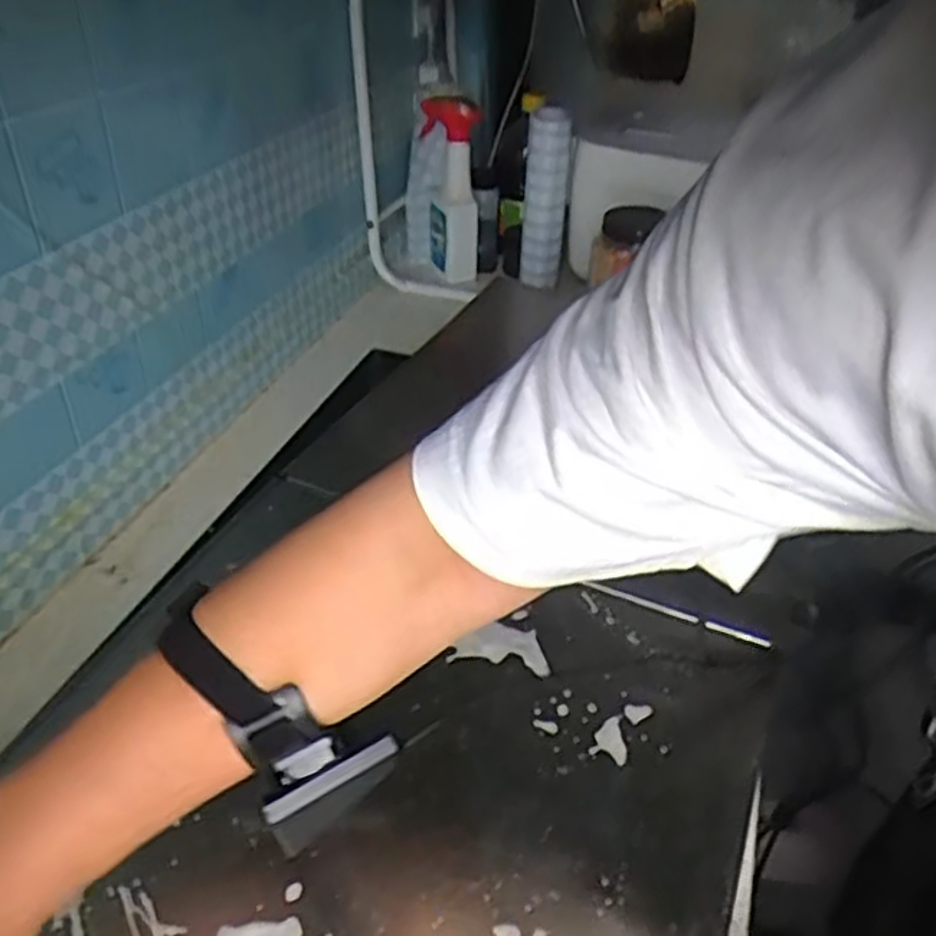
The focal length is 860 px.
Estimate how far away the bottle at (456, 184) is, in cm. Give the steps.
Opposite edges: (450, 96), (450, 282)
True size ~ 26.3 cm
Size in the image = 282 - 96 = 186 px
Distance = focal length * true size / size in the image = 860 * 26.3 / 186 = 121.6 cm
